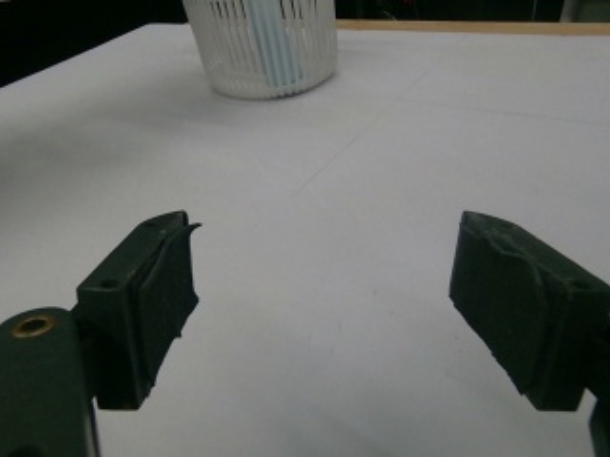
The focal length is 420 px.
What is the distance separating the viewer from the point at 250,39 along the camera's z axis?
311mm

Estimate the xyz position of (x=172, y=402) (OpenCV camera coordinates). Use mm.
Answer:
(-50, 66, 154)

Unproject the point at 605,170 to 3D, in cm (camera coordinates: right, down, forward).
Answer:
(15.2, -2.9, 21.5)

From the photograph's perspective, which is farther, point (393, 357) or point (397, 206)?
point (397, 206)

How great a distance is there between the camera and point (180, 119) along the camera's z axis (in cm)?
35.1

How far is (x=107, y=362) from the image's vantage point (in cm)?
7.2

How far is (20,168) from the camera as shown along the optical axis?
32.5 centimetres

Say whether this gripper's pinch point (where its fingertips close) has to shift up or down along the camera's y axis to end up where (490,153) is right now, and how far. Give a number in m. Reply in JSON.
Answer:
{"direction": "up", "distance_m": 0.052}

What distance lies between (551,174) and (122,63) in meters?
0.486

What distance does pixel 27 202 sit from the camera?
0.282 meters

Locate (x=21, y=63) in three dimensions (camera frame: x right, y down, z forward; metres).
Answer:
(-0.470, -0.274, 0.663)

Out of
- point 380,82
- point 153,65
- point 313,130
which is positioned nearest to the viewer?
point 313,130

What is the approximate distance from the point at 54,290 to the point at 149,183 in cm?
9.5

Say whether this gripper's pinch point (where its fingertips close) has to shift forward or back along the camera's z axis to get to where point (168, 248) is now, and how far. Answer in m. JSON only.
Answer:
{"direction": "back", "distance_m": 0.027}

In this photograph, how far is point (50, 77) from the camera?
1.670 ft

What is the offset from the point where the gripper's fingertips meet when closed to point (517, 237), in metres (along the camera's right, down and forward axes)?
(0.041, -0.007, -0.023)

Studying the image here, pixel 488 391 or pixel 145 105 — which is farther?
pixel 145 105

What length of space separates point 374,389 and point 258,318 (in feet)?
0.188

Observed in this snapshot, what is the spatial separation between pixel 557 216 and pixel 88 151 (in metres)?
0.329

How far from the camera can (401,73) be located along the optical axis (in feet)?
1.151

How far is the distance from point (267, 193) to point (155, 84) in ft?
0.859

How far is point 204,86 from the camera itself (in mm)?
400

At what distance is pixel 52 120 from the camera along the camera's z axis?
15.57 inches

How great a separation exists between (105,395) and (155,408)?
0.090 m

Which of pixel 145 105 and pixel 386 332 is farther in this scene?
pixel 145 105

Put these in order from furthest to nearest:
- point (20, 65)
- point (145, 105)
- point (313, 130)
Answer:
point (20, 65)
point (145, 105)
point (313, 130)

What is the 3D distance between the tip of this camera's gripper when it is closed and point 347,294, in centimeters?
7.3
